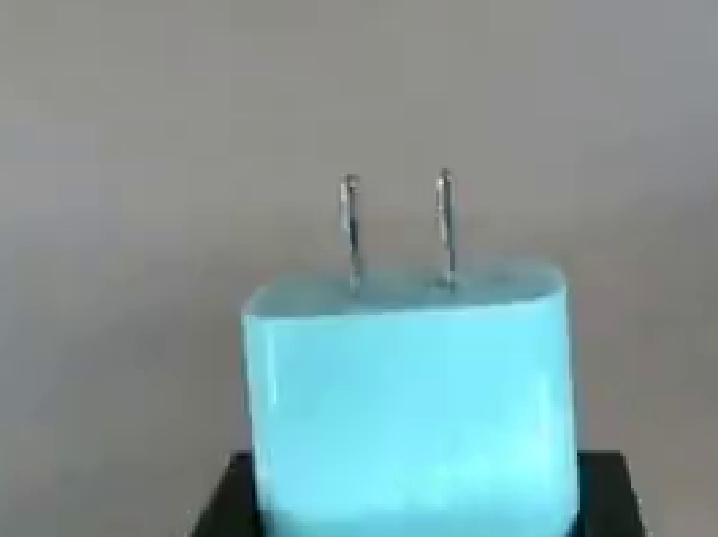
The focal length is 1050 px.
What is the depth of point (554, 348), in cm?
12.8
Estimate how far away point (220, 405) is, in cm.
23.2
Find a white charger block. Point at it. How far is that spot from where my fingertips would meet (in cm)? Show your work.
Where the fingertips would meet: pixel (436, 492), depth ≈ 15.6 cm
White charger block: pixel (410, 397), depth ≈ 12.5 cm
Ahead = object depth − fingertip depth = 12.5 − 15.6 = -3.1 cm
Right of the fingertips ≈ -0.1 cm
Down from the fingertips ≈ -2.2 cm
Straight-line distance = √(ahead² + right² + down²) = √((-3.1)² + (-0.1)² + (-2.2)²) = 3.8 cm
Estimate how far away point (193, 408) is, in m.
0.23
